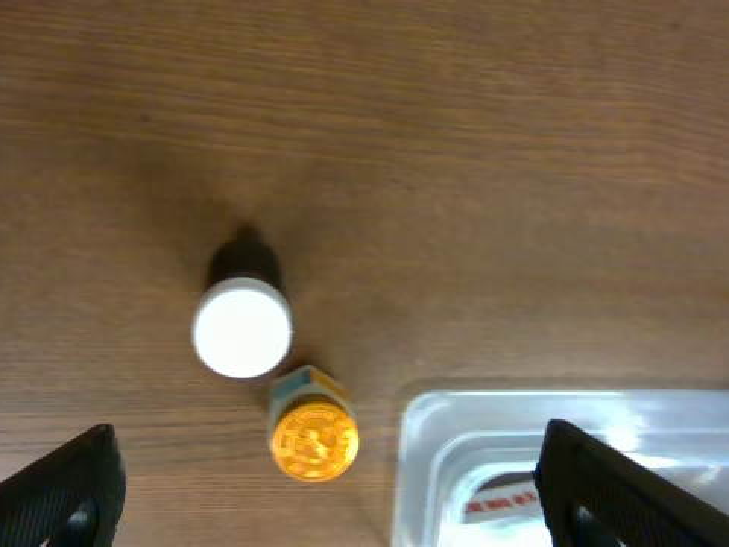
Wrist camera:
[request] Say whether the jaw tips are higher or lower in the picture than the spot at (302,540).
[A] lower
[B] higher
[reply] [B]
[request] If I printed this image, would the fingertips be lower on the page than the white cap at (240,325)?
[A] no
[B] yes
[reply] [B]
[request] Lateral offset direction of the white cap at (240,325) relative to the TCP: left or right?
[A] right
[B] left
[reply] [B]
